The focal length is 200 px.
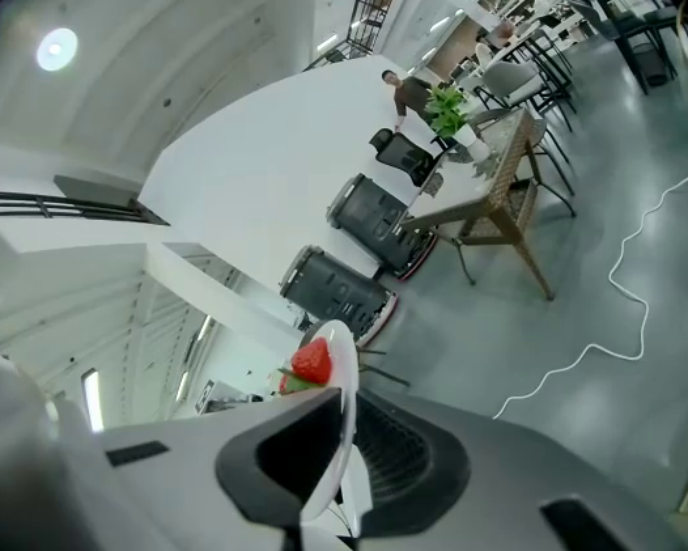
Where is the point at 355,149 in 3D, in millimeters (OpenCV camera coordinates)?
(129, -1575, 2285)

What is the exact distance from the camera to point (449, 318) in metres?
1.188

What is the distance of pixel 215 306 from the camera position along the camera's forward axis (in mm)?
1596

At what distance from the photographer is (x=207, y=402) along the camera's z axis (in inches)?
8.34

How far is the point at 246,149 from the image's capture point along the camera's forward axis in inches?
86.52

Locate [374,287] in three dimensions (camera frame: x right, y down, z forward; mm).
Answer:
(304, 114, 1932)

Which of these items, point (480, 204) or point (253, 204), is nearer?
point (480, 204)

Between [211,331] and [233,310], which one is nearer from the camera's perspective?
[233,310]

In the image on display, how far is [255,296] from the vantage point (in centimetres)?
354.7

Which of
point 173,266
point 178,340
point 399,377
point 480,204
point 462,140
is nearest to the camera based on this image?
point 480,204

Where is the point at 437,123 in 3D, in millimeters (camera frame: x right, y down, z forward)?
(447, -758, 801)

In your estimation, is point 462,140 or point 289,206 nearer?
point 462,140

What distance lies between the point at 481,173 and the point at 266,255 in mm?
2354

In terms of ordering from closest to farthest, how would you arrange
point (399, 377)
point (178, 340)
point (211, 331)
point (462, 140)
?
1. point (462, 140)
2. point (399, 377)
3. point (178, 340)
4. point (211, 331)

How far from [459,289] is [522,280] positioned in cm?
44.4

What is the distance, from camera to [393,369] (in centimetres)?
136.8

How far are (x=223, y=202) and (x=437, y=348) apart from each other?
9.255 ft

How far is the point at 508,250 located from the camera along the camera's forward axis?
1034mm

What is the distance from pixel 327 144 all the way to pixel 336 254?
1.387m

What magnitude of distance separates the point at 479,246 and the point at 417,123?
2.162 metres

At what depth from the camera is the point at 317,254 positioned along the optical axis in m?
1.836

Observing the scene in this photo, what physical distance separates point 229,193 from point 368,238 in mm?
1866

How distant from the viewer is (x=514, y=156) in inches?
19.27
